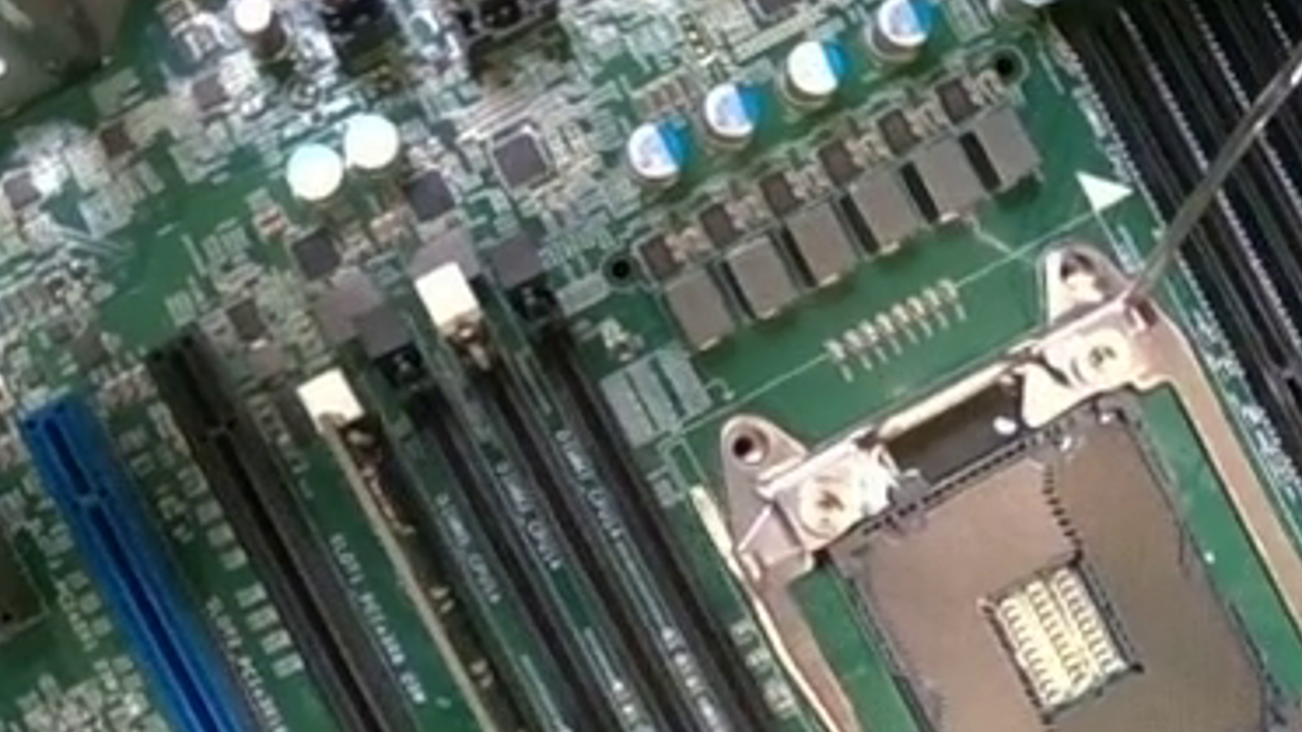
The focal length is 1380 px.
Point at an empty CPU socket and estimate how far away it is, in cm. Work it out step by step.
Position in the image: (1055, 646)
Edge pixels: (918, 717), (1202, 564)
Apparent size = √((1202 − 918)² + (717 − 564)²) = 323 px
Actual size ≈ 4.9 cm
Depth = focal length × actual size ÷ apparent size = 1380 × 4.9 ÷ 323 = 20.9 cm
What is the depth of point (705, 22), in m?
0.209
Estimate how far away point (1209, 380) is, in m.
0.210
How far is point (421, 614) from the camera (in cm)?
20.5
